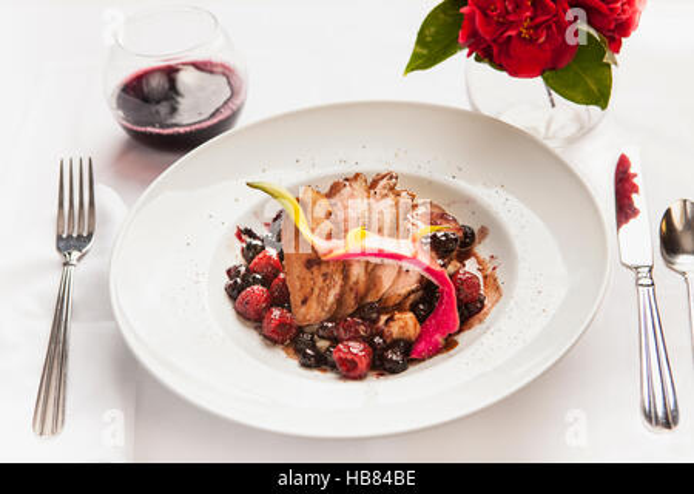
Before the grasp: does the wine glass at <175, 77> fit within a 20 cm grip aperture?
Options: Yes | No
Yes
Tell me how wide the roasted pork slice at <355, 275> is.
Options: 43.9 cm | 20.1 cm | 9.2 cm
9.2 cm
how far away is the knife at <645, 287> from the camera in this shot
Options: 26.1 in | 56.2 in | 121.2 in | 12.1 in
26.1 in
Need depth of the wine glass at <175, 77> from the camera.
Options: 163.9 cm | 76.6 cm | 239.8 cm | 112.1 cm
76.6 cm
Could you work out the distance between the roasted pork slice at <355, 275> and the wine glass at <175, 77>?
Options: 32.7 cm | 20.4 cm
20.4 cm
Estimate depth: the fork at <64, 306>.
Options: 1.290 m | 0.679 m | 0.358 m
0.679 m
